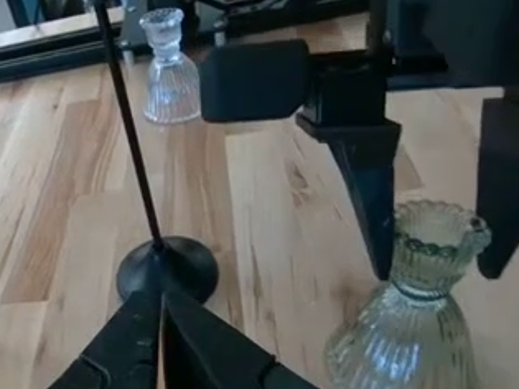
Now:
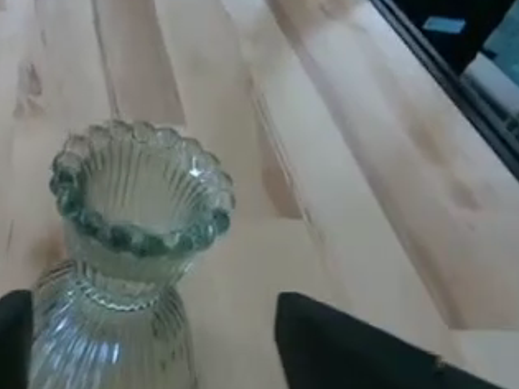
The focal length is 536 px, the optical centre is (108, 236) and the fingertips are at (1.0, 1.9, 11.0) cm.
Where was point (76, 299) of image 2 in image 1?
[385, 312]
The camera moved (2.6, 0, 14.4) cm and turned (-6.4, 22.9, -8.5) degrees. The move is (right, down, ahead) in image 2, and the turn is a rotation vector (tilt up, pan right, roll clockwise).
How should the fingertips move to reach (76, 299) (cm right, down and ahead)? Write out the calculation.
Same point in image 1: (385, 312)
Lens distortion: small
With the camera's turn undone = (385, 312) rotated by (6.4, -22.9, 8.5) degrees = (140, 267)
Parallax in x = 140 - 76 = 64 px
Pixels from centre = 140 - 108 = 32 px
Depth = (focal length * move right - pixels from centre * move ahead) / parallax = (536 * 2.6 - 32 * 14.4) / 64 = (1393.6 - 460.8) / 64 = 932.8 / 64 = 14.6 cm
Right of the camera = (x - centre x) * depth / focal length = (76 - 108) * 14.6 / 536 = -0.9 cm
Down from the camera = (y - centre y) * depth / focal length = (299 - 236) * 14.6 / 536 = 1.7 cm
From the fingertips = (right, down, depth) - fingertips = (-0.9, 1.7, 14.6) - (1.0, 1.9, 11.0) = (-1.9, -0.2, 3.6) cm
Between the fingers? no
